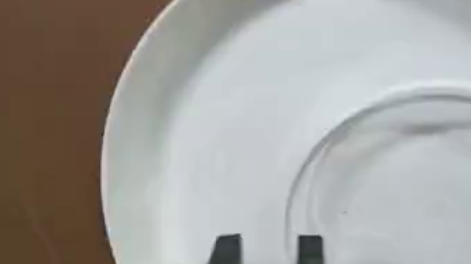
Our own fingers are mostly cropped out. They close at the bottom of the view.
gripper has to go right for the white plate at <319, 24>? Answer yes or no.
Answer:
Yes
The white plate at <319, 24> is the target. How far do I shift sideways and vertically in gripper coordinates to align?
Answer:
Right: 1.5 cm, up: 6.8 cm
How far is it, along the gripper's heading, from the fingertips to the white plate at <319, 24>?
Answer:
3.4 cm
